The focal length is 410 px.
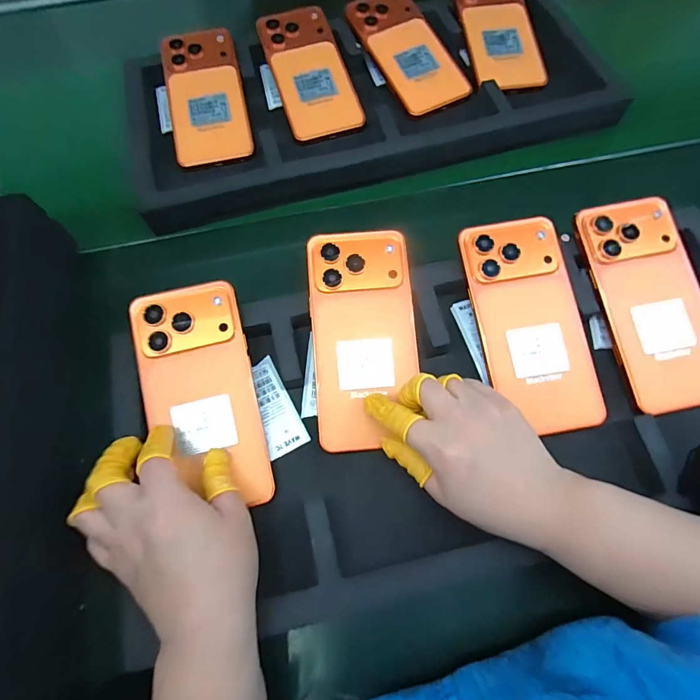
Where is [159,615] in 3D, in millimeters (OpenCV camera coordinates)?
(-101, 141, 215)

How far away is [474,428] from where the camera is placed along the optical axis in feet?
0.763

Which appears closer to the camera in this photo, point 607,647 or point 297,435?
point 607,647

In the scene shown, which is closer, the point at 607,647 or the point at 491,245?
the point at 607,647

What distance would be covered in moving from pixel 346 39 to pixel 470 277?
326mm

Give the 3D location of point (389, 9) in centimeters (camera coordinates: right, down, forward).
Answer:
(4.3, -37.1, 44.2)

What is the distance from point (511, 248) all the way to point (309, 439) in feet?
0.691

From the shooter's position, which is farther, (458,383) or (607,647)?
(458,383)

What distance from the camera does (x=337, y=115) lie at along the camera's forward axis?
413 mm

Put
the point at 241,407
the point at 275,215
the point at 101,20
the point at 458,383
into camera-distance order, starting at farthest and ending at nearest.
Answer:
the point at 101,20, the point at 275,215, the point at 241,407, the point at 458,383

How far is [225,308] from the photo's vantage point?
301 millimetres

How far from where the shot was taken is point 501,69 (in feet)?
1.406

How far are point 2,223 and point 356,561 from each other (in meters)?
0.346

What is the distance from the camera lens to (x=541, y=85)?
16.91 inches

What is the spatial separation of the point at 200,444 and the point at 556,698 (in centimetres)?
24.1

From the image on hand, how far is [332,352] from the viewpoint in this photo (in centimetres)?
29.8

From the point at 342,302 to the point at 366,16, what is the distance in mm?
356

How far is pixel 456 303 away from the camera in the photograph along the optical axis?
334 millimetres

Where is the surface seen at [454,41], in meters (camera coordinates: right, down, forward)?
(0.118, -0.348, 0.458)

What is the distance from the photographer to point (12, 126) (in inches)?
27.68

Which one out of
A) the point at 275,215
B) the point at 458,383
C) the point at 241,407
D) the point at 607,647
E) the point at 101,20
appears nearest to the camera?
the point at 607,647

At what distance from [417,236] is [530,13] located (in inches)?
12.33

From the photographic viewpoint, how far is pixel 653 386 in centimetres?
29.5
